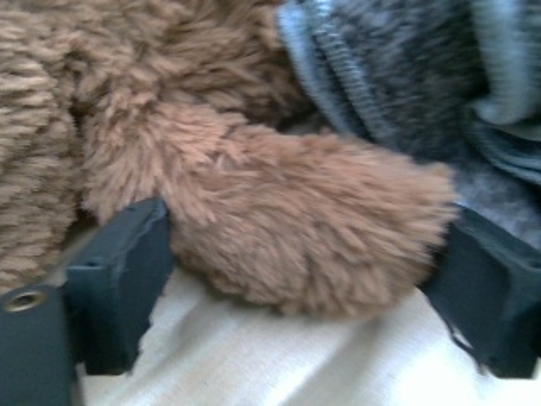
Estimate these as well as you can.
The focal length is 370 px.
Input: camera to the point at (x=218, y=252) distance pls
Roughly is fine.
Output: 9 cm
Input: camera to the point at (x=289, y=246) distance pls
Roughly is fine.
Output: 9 cm
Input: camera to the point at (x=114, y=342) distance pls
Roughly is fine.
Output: 7 cm
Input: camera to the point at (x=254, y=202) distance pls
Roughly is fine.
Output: 9 cm
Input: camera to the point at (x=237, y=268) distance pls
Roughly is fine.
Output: 9 cm
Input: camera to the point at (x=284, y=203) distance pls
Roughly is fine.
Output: 9 cm
